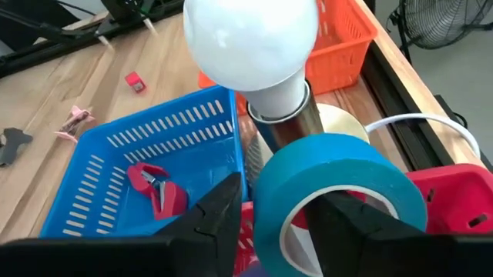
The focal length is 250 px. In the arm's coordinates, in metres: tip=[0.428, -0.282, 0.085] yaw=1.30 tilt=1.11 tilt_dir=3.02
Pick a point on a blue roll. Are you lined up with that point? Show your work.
Blue roll: pixel (338, 185)
Spot straight below the gripper: (275, 181)
Offset right in the image: about 0.024 m
Offset up in the image: about -0.016 m
Image right, in the arm's axes = (cos(yaw), sin(yaw)) = (cos(1.30), sin(1.30)) = (0.267, 0.964)
Image up, in the arm's axes = (-sin(yaw), cos(yaw)) = (-0.964, 0.267)
Move = offset right * image right + offset up * image up = 0.024 * (0.267, 0.964) + (-0.016) * (-0.964, 0.267) = (0.022, 0.019) m
New position = tip + move = (0.428, -0.282) + (0.022, 0.019) = (0.450, -0.263) m
Length of the move = sqrt(0.022^2 + 0.019^2) = 0.029 m
Lined up (within 0.02 m)? 0.029 >= 0.02, so no
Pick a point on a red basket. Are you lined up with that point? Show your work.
Red basket: pixel (454, 204)
Spot straight below the gripper: (275, 181)
Offset right in the image: about 0.085 m
Offset up in the image: about 0.002 m
Image right, in the arm's axes = (cos(yaw), sin(yaw)) = (cos(1.30), sin(1.30)) = (0.267, 0.964)
Image up, in the arm's axes = (-sin(yaw), cos(yaw)) = (-0.964, 0.267)
Move = offset right * image right + offset up * image up = 0.085 * (0.267, 0.964) + 0.002 * (-0.964, 0.267) = (0.021, 0.082) m
New position = tip + move = (0.428, -0.282) + (0.021, 0.082) = (0.449, -0.200) m
Length of the move = sqrt(0.021^2 + 0.082^2) = 0.085 m
Lined up (within 0.02 m)? 0.085 >= 0.02, so no
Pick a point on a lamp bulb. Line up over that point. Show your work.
Lamp bulb: pixel (250, 38)
Spot straight below the gripper: (275, 181)
Offset right in the image: about 0.004 m
Offset up in the image: about 0.032 m
Image right, in the arm's axes = (cos(yaw), sin(yaw)) = (cos(1.30), sin(1.30)) = (0.267, 0.964)
Image up, in the arm's axes = (-sin(yaw), cos(yaw)) = (-0.964, 0.267)
Move = offset right * image right + offset up * image up = 0.004 * (0.267, 0.964) + 0.032 * (-0.964, 0.267) = (-0.030, 0.012) m
New position = tip + move = (0.428, -0.282) + (-0.030, 0.012) = (0.398, -0.270) m
Length of the move = sqrt((-0.030)^2 + 0.012^2) = 0.032 m
Lined up to begin with (within 0.02 m)? 0.032 >= 0.02, so no
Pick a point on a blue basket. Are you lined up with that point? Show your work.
Blue basket: pixel (115, 185)
Spot straight below the gripper: (275, 181)
Offset right in the image: about -0.169 m
Offset up in the image: about 0.067 m
Image right, in the arm's axes = (cos(yaw), sin(yaw)) = (cos(1.30), sin(1.30)) = (0.267, 0.964)
Image up, in the arm's axes = (-sin(yaw), cos(yaw)) = (-0.964, 0.267)
Move = offset right * image right + offset up * image up = -0.169 * (0.267, 0.964) + 0.067 * (-0.964, 0.267) = (-0.110, -0.145) m
New position = tip + move = (0.428, -0.282) + (-0.110, -0.145) = (0.318, -0.427) m
Length of the move = sqrt((-0.110)^2 + (-0.145)^2) = 0.182 m
Lined up (within 0.02 m)? 0.182 >= 0.02, so no
